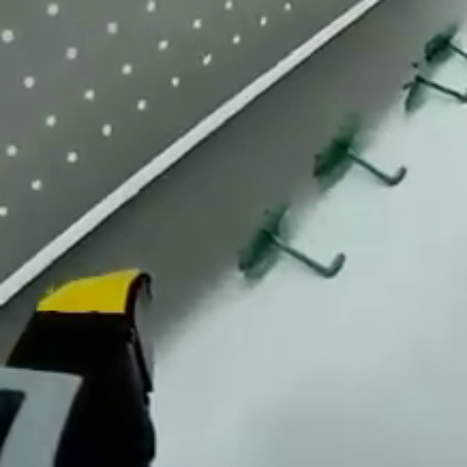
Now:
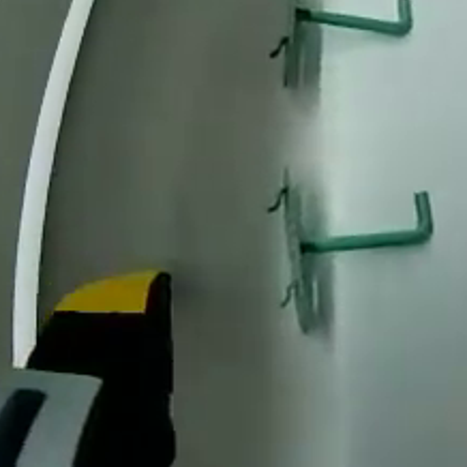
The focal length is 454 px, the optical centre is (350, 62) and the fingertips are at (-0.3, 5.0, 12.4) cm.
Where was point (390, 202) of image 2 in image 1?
[326, 249]
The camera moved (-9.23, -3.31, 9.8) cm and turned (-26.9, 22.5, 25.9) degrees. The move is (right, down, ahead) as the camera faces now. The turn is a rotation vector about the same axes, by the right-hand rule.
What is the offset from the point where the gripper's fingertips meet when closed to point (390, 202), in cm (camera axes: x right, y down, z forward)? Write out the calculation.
Match in image 1: (326, 249)
Lens distortion: significant, but it mostly cancels in the depth
Without the rotation = (326, 249) rotated by (26.9, -22.5, -25.9) degrees = (186, 68)
Disparity in x = 186 - 390 = -204 px
Pixels from centre = 186 - 350 = -164 px
Depth = (focal length * move right - pixels from centre * move ahead) / disparity = (454 * (-9.23) - (-164) * 9.8) / (-204) = (-4190.42 - (-1607.2)) / (-204) = -2583.22 / (-204) = 12.7 cm
Right of the camera = (x - centre x) * depth / focal length = (390 - 350) * 12.7 / 454 = 1.1 cm
Down from the camera = (y - centre y) * depth / focal length = (202 - 62) * 12.7 / 454 = 3.9 cm
From the fingertips = (right, down, depth) - fingertips = (1.1, 3.9, 12.7) - (-0.3, 5.0, 12.4) = (1.4, -1.1, 0.3) cm
Is that point where the fingertips would close? maybe
